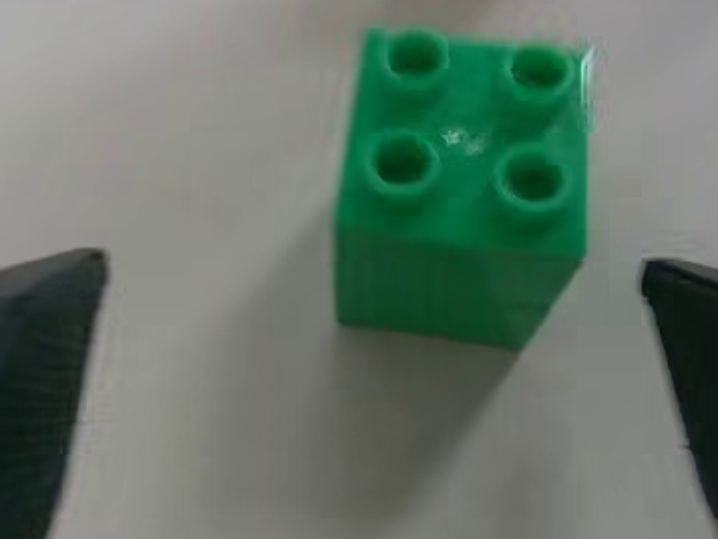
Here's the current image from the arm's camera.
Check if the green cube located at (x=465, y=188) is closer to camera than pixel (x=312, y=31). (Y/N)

Y

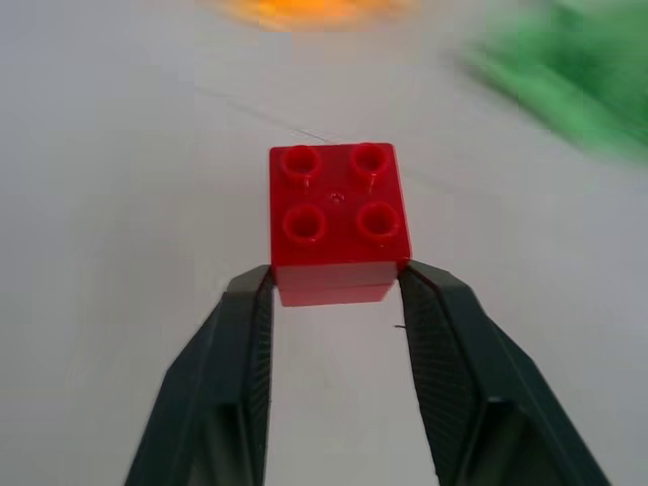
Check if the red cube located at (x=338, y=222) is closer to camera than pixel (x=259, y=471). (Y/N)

N

